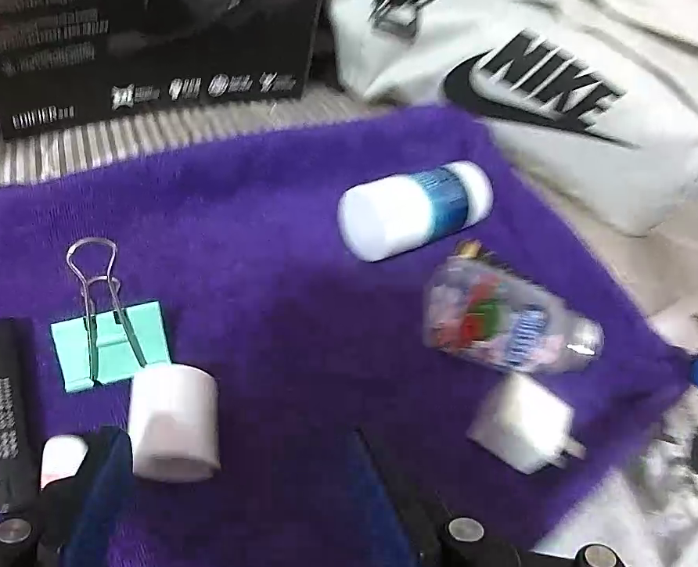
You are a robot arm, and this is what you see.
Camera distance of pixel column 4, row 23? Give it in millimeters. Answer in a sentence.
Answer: The range from the camera to pixel column 4, row 23 is 182 mm.
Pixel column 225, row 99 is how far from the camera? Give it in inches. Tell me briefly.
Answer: Pixel column 225, row 99 sits 12 in from the camera.
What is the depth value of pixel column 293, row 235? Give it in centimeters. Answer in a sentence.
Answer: From where the picture was taken, pixel column 293, row 235 is about 23 cm away.
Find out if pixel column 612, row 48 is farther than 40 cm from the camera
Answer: No
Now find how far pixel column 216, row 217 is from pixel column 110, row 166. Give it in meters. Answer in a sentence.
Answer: A straight line from pixel column 110, row 166 to pixel column 216, row 217 would be 0.06 m long.
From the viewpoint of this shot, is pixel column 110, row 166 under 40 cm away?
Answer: Yes
